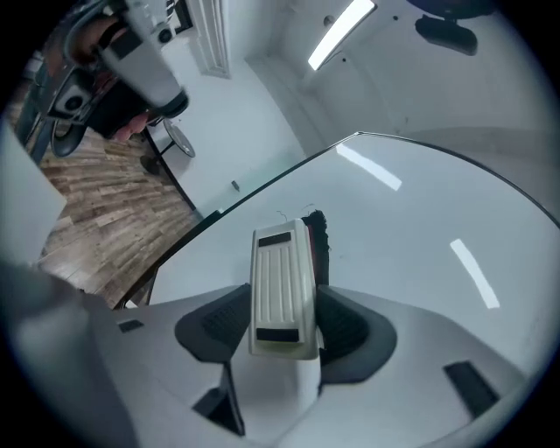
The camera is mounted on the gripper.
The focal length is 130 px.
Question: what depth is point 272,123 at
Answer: 2131 mm, roughly.

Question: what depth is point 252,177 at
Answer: 2360 mm, roughly.

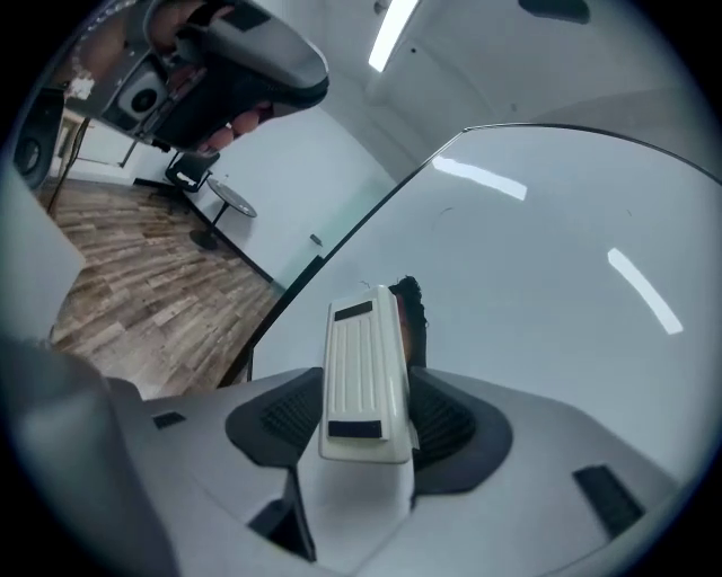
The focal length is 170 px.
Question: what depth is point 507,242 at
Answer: 148 mm, roughly.

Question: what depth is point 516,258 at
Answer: 135 mm, roughly.

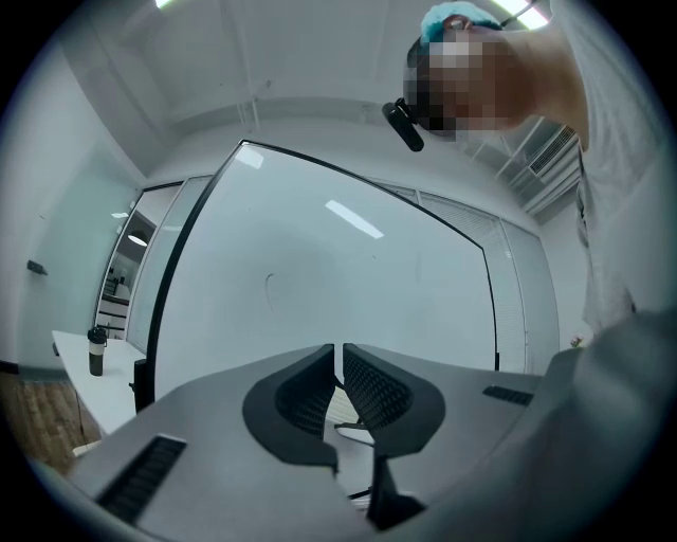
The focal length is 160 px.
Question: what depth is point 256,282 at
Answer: 269 mm, roughly.

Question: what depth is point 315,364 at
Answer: 83 mm, roughly.

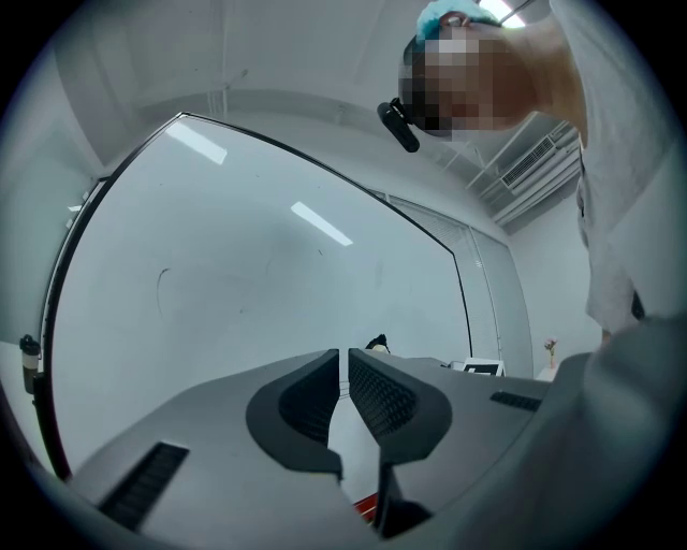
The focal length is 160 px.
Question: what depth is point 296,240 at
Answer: 273 mm, roughly.

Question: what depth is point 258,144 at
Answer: 283 mm, roughly.

